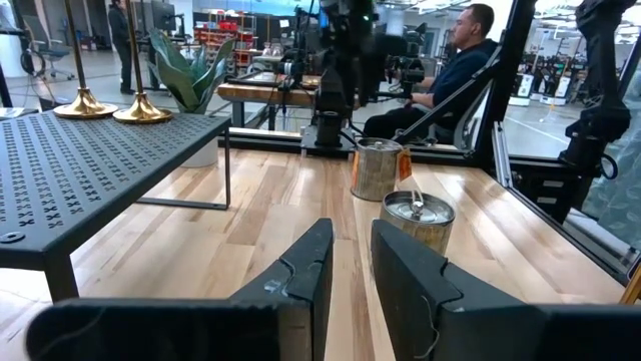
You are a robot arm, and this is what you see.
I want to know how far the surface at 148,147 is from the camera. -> That's 33.2 centimeters.
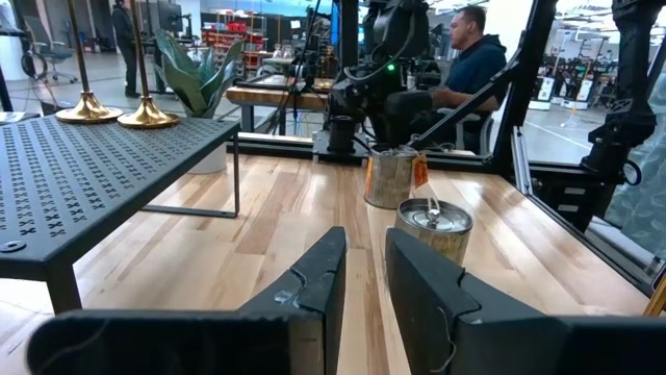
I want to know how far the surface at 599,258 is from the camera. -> That's 48.2 centimeters.
